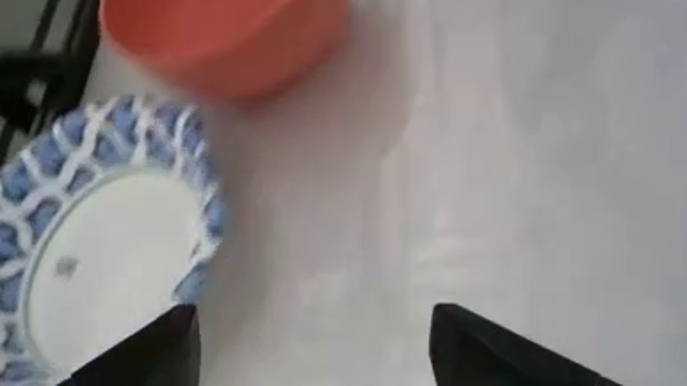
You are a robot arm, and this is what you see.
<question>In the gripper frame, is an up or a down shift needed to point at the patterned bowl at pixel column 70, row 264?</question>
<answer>down</answer>
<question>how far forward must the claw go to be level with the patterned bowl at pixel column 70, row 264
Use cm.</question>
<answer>24.0 cm</answer>
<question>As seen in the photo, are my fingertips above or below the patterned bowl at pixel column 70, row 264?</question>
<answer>below</answer>
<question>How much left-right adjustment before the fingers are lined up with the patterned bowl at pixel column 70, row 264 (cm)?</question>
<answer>left by 13.2 cm</answer>
